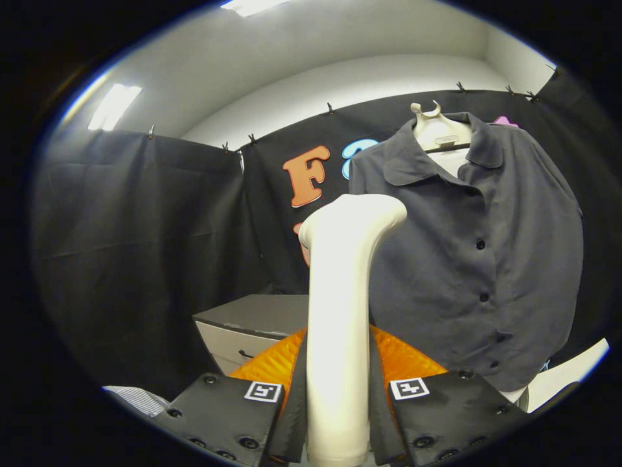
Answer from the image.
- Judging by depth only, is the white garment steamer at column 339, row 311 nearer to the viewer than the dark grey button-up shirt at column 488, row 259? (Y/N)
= Y
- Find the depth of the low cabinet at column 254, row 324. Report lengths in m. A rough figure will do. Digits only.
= 0.48
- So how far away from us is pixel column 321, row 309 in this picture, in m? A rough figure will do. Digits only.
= 0.11
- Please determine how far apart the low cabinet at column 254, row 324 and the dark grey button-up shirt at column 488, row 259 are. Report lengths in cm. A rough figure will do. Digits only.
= 52
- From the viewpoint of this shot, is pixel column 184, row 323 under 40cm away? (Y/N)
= N
